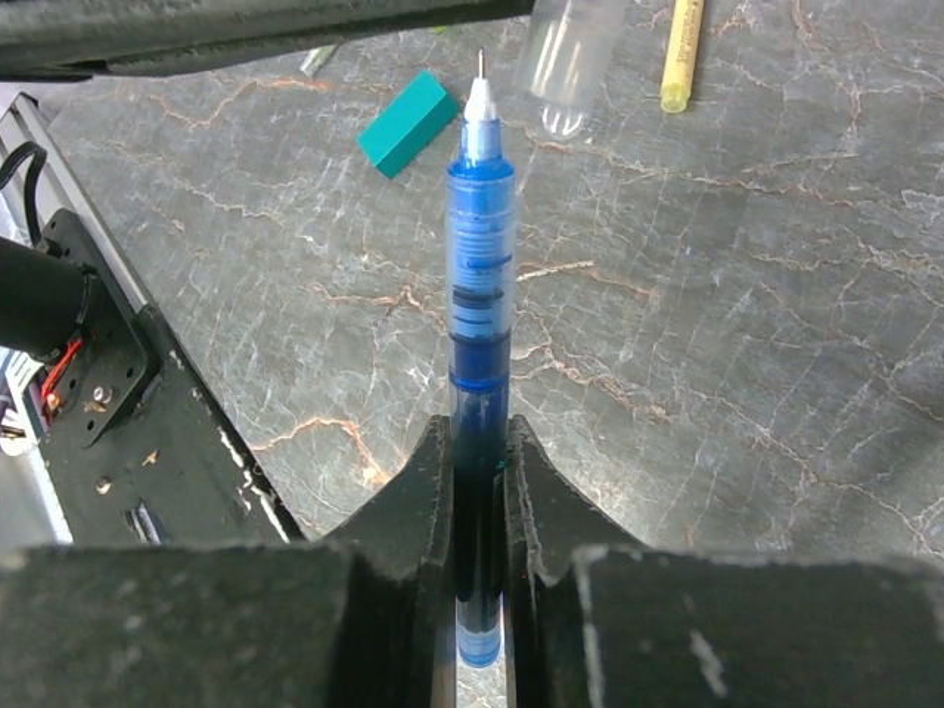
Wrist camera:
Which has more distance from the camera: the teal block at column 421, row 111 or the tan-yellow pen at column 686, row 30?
The teal block is the more distant one.

